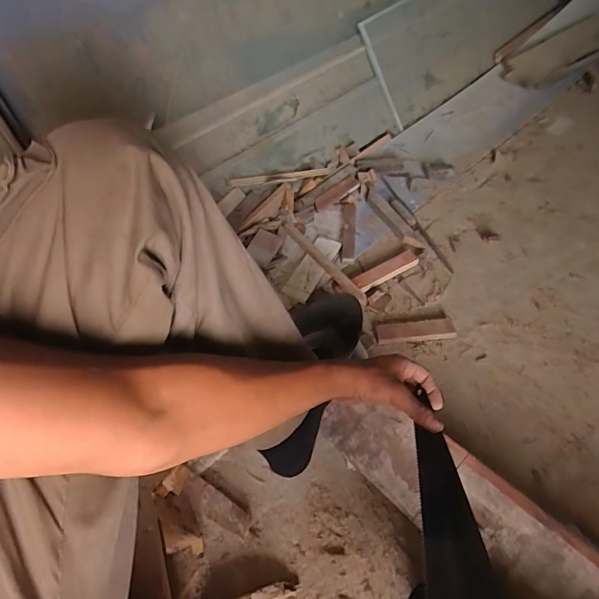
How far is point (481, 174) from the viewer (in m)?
1.057

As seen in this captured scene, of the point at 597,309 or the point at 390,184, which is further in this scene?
the point at 390,184

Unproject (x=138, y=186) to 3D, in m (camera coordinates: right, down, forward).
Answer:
(-0.108, -0.076, 0.275)

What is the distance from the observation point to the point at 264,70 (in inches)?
37.11

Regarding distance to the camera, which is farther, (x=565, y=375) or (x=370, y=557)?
(x=565, y=375)

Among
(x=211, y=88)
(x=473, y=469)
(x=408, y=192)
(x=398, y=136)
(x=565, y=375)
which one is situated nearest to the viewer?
(x=473, y=469)

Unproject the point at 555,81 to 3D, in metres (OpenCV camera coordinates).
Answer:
(0.800, -0.680, 1.287)

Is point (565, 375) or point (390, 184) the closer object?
point (565, 375)

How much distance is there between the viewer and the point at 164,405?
0.287 metres

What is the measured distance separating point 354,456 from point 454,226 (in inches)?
23.70

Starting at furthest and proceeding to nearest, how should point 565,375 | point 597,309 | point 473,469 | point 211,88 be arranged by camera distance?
point 211,88 → point 597,309 → point 565,375 → point 473,469

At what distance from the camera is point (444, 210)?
3.264 ft

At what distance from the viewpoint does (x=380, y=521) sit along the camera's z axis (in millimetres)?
620

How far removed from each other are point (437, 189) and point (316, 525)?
0.809 metres

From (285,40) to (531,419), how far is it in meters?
0.954

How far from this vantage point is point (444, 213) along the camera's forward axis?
988 millimetres

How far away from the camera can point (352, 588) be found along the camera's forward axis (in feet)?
1.885

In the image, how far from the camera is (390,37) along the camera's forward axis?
1143mm

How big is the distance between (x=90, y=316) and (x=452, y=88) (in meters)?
1.319

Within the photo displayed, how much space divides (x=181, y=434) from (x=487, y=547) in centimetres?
43.9

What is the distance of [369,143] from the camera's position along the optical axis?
1123 millimetres

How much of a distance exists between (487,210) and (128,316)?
929 mm

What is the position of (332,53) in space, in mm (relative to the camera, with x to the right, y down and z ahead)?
(85, -626, 1049)
